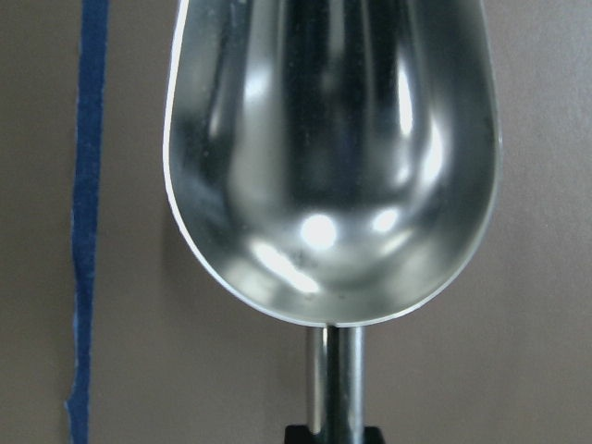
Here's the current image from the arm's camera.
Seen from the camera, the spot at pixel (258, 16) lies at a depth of 134 millimetres.
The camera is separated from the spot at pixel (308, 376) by 122 millimetres.
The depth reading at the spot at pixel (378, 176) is 133 millimetres.
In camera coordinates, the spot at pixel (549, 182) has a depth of 197 millimetres.
